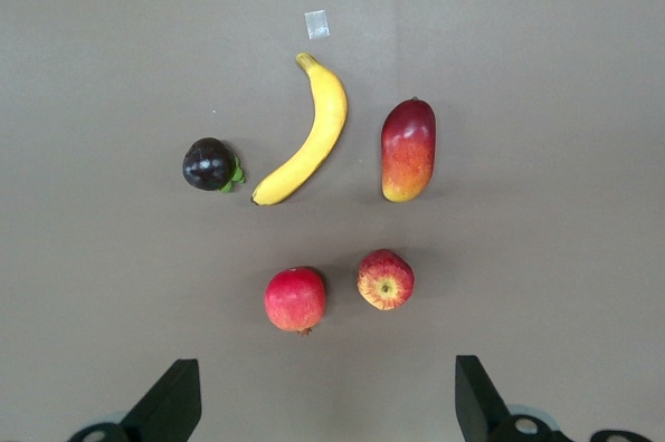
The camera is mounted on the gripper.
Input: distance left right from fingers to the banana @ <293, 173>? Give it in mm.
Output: left: 66 mm
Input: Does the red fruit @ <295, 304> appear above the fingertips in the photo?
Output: yes
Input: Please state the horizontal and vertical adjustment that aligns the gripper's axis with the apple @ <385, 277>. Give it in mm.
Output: right: 42 mm and down: 56 mm
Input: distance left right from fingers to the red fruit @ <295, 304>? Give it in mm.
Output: left: 65 mm
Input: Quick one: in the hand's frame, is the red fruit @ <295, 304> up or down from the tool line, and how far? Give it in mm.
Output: down: 90 mm
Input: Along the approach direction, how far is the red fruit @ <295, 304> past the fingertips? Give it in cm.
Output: 35.1 cm
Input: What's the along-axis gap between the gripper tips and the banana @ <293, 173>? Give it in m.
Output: 0.354 m
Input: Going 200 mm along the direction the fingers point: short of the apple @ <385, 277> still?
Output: yes
